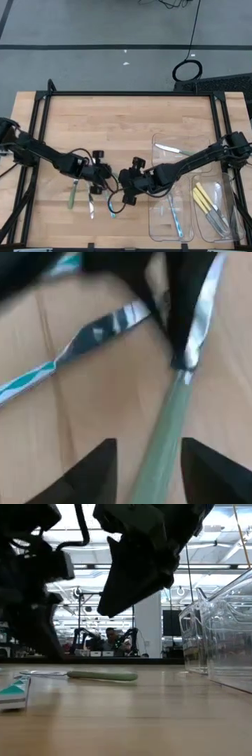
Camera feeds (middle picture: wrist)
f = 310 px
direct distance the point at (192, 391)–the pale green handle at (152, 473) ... 5.8 cm.
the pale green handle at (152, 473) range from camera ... 17.7 cm.
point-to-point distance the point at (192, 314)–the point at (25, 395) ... 11.1 cm.
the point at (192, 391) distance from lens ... 19.8 cm.
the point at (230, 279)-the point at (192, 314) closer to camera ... The point at (192, 314).
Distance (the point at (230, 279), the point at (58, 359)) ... 14.0 cm.
